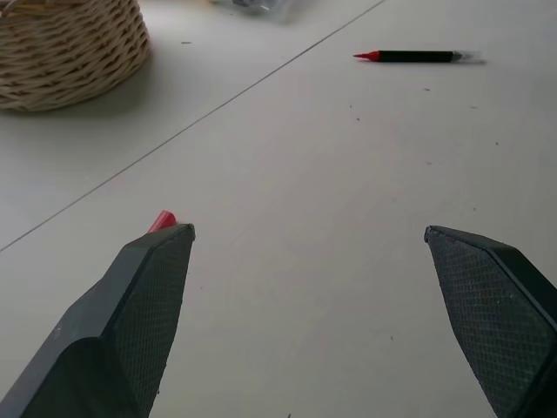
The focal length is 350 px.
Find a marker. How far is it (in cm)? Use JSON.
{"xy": [378, 56], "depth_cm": 37.4}
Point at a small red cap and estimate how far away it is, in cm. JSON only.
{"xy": [167, 219], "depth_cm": 25.6}
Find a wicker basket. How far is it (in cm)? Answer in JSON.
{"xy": [68, 50], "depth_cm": 30.7}
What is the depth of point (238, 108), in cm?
34.1
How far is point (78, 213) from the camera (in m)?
0.275
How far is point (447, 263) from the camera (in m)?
0.092
